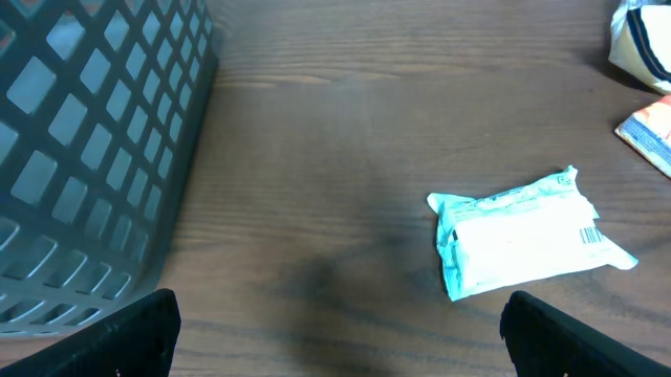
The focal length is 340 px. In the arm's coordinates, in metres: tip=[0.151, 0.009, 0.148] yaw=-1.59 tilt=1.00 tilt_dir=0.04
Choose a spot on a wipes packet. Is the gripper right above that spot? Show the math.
Wipes packet: at (520, 236)
Spot straight below the gripper: (359, 359)
Offset right in the image: about 0.117 m
Offset up in the image: about 0.075 m
Image right, in the arm's axes = (cos(yaw), sin(yaw)) = (cos(-1.59), sin(-1.59)) = (-0.019, -1.000)
Image up, in the arm's axes = (-sin(yaw), cos(yaw)) = (1.000, -0.019)
Move = offset right * image right + offset up * image up = 0.117 * (-0.019, -1.000) + 0.075 * (1.000, -0.019) = (0.073, -0.118) m
New position = tip + move = (0.151, 0.009) + (0.073, -0.118) = (0.224, -0.109) m
Distance to move = sqrt(0.073^2 + (-0.118)^2) = 0.139 m
Lined up (within 0.02 m)? 0.139 >= 0.02, so no
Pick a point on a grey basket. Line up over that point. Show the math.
Grey basket: at (108, 62)
Spot straight below the gripper: (359, 359)
Offset right in the image: about -0.139 m
Offset up in the image: about 0.146 m
Image right, in the arm's axes = (cos(yaw), sin(yaw)) = (cos(-1.59), sin(-1.59)) = (-0.019, -1.000)
Image up, in the arm's axes = (-sin(yaw), cos(yaw)) = (1.000, -0.019)
Move = offset right * image right + offset up * image up = -0.139 * (-0.019, -1.000) + 0.146 * (1.000, -0.019) = (0.149, 0.136) m
New position = tip + move = (0.151, 0.009) + (0.149, 0.136) = (0.300, 0.145) m
Distance to move = sqrt(0.149^2 + 0.136^2) = 0.202 m
Lined up to begin with (within 0.02 m)? 0.202 >= 0.02, so no
